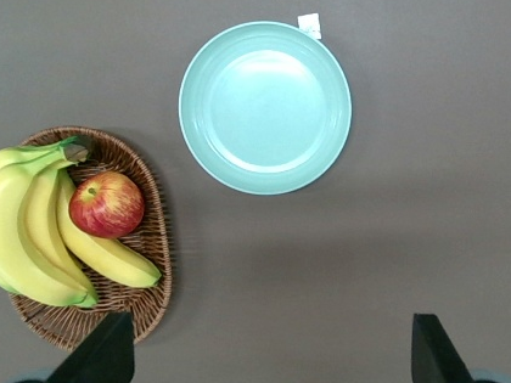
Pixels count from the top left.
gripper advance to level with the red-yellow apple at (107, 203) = 35 centimeters
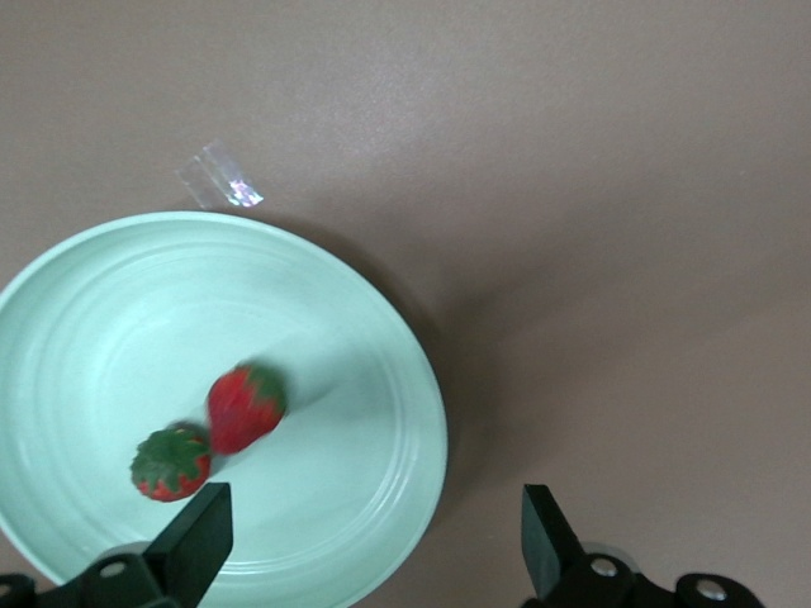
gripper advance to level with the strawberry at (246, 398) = 5 centimeters
